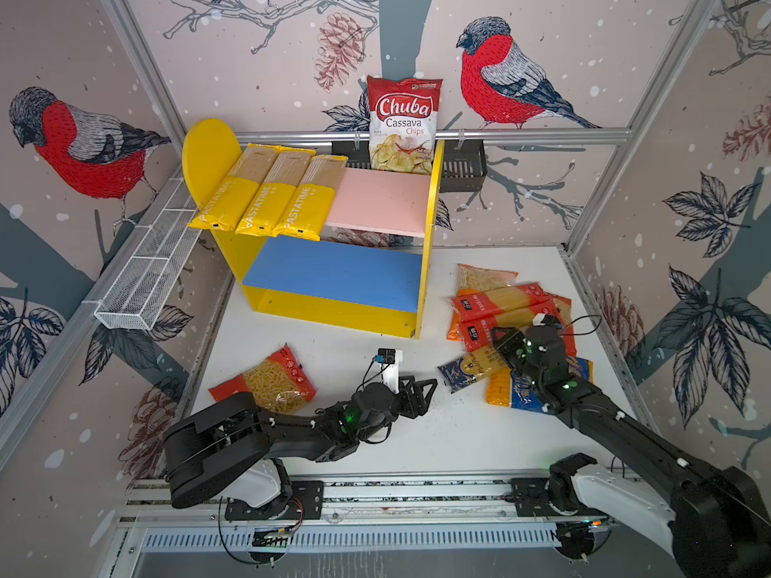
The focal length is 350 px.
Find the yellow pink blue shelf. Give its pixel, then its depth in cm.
(369, 268), 98.7 cm
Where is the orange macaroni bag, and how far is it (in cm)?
(471, 279), 108.7 cm
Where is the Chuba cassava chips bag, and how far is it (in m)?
(403, 111), 0.858 m
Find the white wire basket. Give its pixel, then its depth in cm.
(133, 300), 70.7 cm
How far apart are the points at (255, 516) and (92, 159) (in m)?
0.79
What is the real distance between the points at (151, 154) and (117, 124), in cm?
10.8
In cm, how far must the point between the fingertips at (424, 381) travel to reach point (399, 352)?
11.8
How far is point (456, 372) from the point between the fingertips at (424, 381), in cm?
12.8
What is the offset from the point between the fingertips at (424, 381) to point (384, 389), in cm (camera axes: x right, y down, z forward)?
-9.2, -3.2, -15.8
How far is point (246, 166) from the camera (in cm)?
82.3
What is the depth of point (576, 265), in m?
1.25
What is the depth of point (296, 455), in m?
0.56
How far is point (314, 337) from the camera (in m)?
1.01
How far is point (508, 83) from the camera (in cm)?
87.6
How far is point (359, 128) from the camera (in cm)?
96.6
